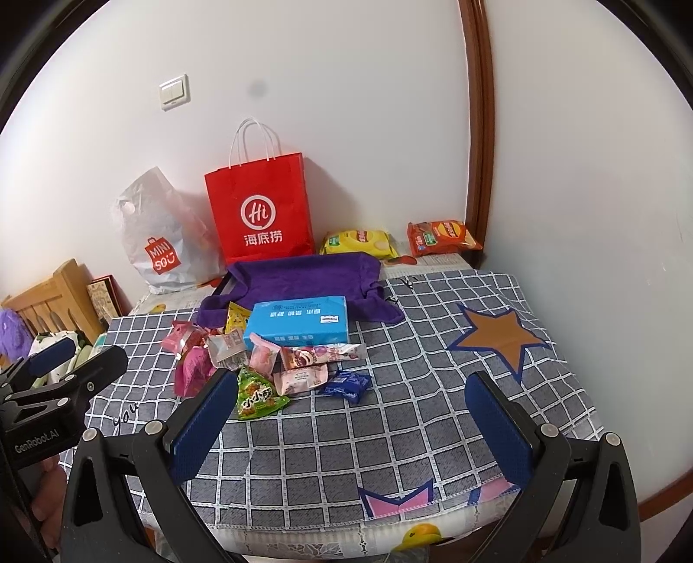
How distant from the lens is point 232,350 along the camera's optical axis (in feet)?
1.173

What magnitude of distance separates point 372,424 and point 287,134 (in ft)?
2.106

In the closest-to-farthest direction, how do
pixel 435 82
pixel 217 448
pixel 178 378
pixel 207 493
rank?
pixel 207 493, pixel 217 448, pixel 178 378, pixel 435 82

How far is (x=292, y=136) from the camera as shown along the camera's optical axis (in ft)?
1.864

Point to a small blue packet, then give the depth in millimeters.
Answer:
[347, 386], 328 millimeters

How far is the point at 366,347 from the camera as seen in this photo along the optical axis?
0.378 m

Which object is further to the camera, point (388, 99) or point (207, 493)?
point (388, 99)

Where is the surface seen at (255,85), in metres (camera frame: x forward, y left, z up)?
(0.471, 0.234, 0.508)

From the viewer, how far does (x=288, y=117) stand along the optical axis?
1.762ft

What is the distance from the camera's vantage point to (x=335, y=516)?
8.05 inches

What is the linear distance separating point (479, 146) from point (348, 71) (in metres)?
0.393

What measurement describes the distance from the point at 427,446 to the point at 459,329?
0.716 feet

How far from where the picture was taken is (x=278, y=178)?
530mm

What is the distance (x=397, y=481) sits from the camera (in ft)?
0.772

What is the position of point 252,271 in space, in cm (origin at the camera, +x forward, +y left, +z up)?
(62.2, 24.2, 5.7)

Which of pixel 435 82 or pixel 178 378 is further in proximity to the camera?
pixel 435 82

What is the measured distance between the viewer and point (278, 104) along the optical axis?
0.511 m

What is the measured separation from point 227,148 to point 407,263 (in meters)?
0.550
